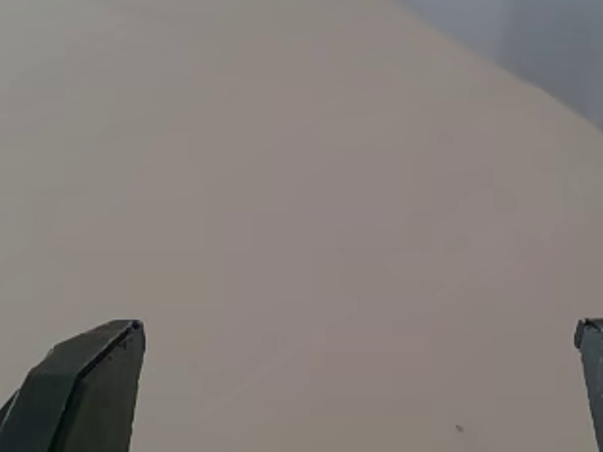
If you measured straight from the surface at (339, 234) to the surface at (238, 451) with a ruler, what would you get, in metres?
Best guess: 0.116 m.

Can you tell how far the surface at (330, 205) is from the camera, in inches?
It's roughly 12.2 in from the lens.

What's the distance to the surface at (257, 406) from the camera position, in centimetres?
About 20.7 cm from the camera.

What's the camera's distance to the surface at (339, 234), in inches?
Approximately 11.4 in.

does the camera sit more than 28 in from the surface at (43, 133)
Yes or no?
no

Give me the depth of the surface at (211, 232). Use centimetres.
29.0 cm from the camera.

